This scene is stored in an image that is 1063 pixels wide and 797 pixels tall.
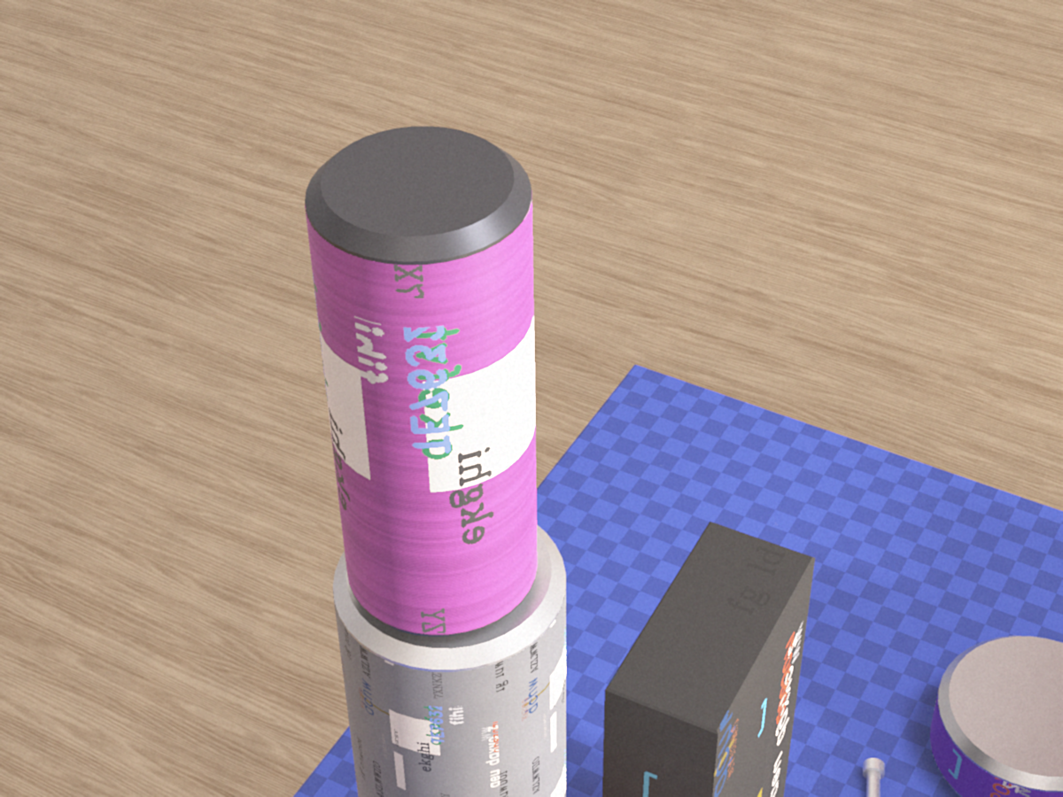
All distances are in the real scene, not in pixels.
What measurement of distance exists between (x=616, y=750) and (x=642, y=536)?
291 mm

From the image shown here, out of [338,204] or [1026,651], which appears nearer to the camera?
[338,204]

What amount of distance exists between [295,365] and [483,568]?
181.8cm

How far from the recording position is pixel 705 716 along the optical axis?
1.954 ft

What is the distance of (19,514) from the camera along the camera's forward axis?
207.5cm

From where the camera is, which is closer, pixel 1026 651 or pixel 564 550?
pixel 1026 651

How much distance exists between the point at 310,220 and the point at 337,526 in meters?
1.657

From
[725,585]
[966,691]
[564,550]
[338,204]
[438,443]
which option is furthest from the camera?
[564,550]

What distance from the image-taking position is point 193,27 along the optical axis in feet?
9.512

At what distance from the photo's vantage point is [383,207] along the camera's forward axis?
41.2 cm

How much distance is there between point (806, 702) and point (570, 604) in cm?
12.3

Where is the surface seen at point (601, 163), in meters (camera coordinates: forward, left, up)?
(2.595, -0.101, 0.337)

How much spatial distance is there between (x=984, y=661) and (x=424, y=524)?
0.418 metres

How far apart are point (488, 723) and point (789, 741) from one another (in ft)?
0.800

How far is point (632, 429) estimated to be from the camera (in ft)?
3.175

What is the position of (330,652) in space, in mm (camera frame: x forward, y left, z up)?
(1914, 212, -268)

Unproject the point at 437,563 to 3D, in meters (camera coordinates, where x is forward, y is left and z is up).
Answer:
(0.468, 0.024, -0.043)

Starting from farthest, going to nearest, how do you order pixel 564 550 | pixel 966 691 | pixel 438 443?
1. pixel 564 550
2. pixel 966 691
3. pixel 438 443

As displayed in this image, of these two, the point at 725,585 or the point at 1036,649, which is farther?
the point at 1036,649

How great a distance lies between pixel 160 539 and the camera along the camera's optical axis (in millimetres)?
2041

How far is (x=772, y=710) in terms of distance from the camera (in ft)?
2.177

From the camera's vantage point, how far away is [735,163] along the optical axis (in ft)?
8.501

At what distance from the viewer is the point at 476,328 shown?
421mm
